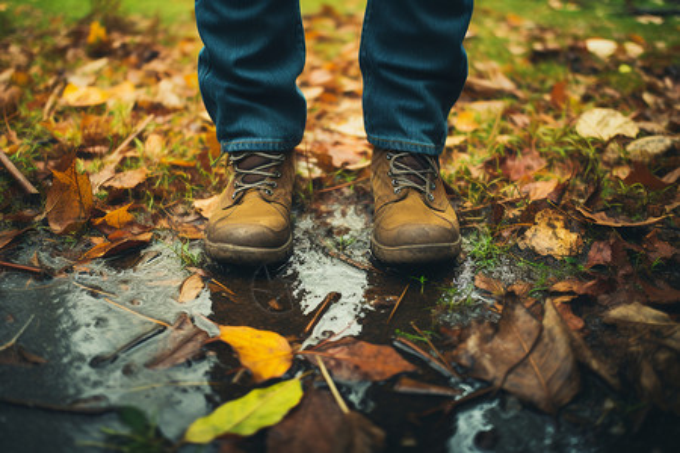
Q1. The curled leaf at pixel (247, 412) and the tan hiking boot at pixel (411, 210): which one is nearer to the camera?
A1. The curled leaf

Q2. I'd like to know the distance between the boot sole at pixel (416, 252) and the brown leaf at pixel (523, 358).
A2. 18.3 cm

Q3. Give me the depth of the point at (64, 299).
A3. 57.3 cm

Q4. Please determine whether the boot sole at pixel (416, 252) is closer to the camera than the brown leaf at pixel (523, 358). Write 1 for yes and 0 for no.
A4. 0

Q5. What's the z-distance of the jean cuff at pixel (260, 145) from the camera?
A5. 69.9 cm

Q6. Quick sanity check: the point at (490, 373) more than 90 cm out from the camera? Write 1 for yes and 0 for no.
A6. 0

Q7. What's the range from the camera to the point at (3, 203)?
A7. 72.4 cm

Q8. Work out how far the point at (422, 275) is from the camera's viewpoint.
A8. 63.4 cm

